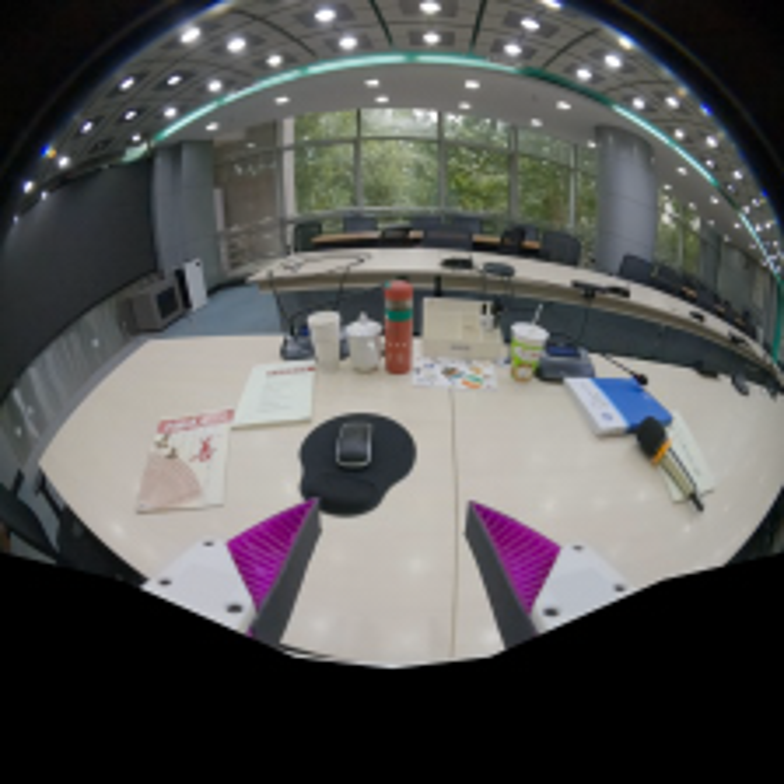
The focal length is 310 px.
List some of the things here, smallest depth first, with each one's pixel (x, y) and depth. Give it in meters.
- black mouse pad: [337, 491]; 0.453 m
- red and white magazine: [187, 456]; 0.517 m
- blue book: [610, 404]; 0.600 m
- white paper cup: [526, 341]; 0.653 m
- red thermos bottle: [397, 295]; 0.660 m
- white paper booklet: [274, 393]; 0.687 m
- white lidded mug: [323, 327]; 0.705 m
- white lidded mug: [362, 334]; 0.714 m
- colorful sticker sheet: [428, 372]; 0.771 m
- beige box: [453, 327]; 0.846 m

